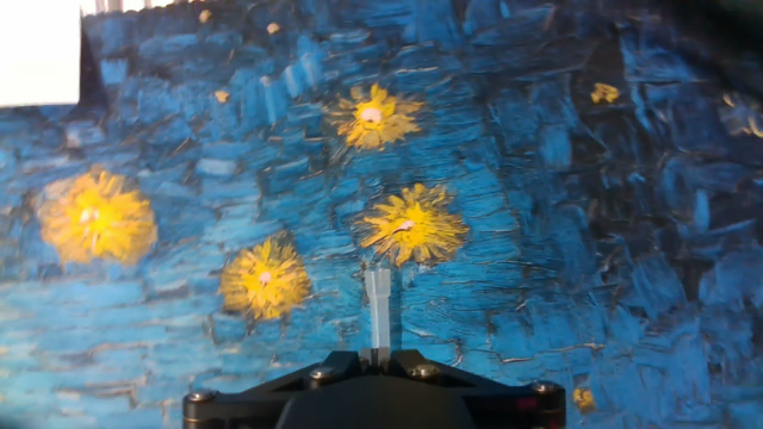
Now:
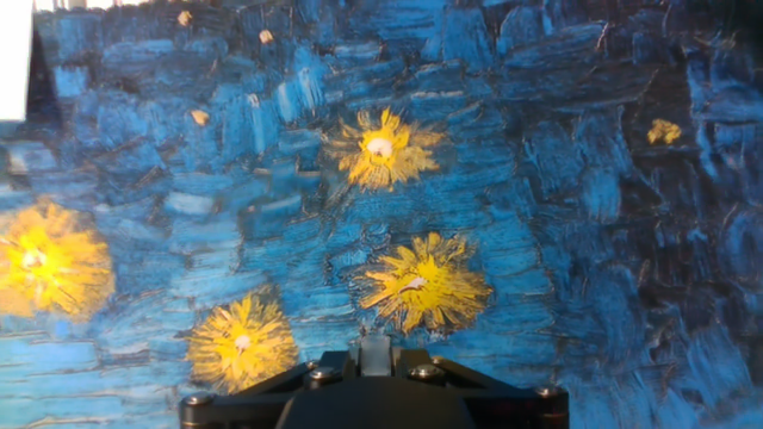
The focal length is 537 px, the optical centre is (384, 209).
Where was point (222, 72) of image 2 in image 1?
[238, 59]
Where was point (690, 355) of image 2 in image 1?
[635, 277]
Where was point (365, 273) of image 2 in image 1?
[363, 218]
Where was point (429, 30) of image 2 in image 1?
[407, 17]
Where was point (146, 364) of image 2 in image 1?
[185, 297]
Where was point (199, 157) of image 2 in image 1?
[223, 129]
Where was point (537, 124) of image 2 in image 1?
[499, 91]
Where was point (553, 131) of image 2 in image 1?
[513, 97]
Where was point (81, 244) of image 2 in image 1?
[128, 203]
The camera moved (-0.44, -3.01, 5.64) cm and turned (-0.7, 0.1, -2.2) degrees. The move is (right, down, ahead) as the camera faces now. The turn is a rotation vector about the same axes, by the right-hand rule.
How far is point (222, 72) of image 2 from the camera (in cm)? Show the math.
Match in image 1: (238, 59)
Lens distortion: small
With the camera's turn undone = (238, 59) rotated by (0.7, -0.1, 2.2) degrees = (242, 46)
Disparity in y = 46 − 72 = -26 px
Pixels from centre = 46 − 209 = -163 px
Depth = (focal length × move down − pixels from centre × move ahead) ÷ disparity = (537 × (-3.01) − (-163) × 5.64) ÷ (-26) = (-1616.37 − (-919.32)) ÷ (-26) = -697.05 ÷ (-26) = 26.8 cm
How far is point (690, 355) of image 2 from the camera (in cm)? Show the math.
Match in image 1: (635, 277)
Lens distortion: small
With the camera's turn undone = (635, 277) rotated by (0.7, -0.1, 2.2) degrees = (631, 280)
Disparity in y = 280 − 355 = -75 px
Pixels from centre = 280 − 209 = 71 px
Depth = (focal length × move down − pixels from centre × move ahead) ÷ disparity = (537 × (-3.01) − 71 × 5.64) ÷ (-75) = (-1616.37 − 400.44) ÷ (-75) = -2016.81 ÷ (-75) = 26.9 cm
